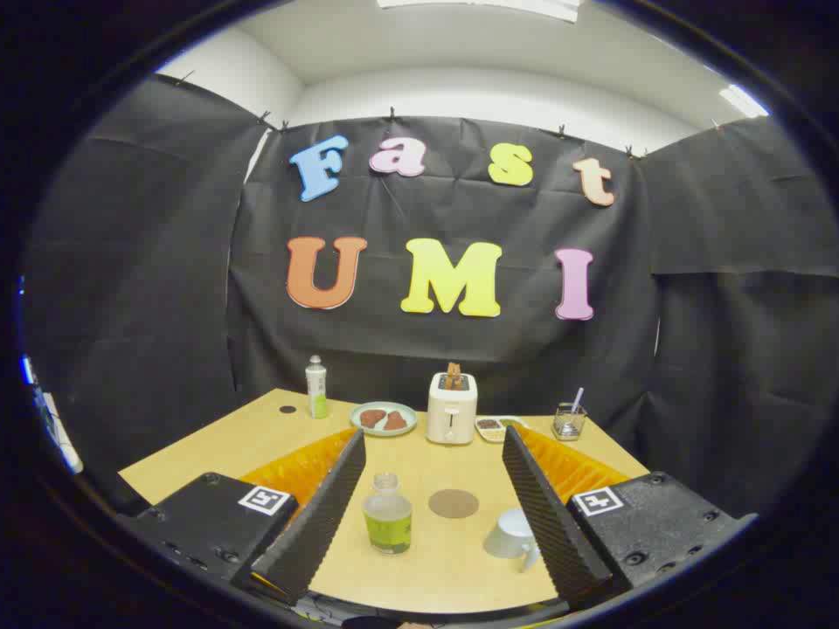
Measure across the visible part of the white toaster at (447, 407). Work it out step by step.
Real span: about 12.0 cm
Opposite edges: (428, 406), (476, 410)
Apparent span = sqrt((476 - 428)^2 + (410 - 406)^2) = 48 px
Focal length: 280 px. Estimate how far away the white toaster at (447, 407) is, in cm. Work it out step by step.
Depth = focal length * real span / apparent span = 280 * 12.0 / 48 = 70.0 cm
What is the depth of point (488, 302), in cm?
96.1
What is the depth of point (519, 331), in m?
0.946
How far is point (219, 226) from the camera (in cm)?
85.2
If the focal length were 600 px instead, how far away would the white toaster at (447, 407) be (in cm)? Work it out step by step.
Depth = focal length * real span / apparent span = 600 * 12.0 / 48 = 150.0 cm
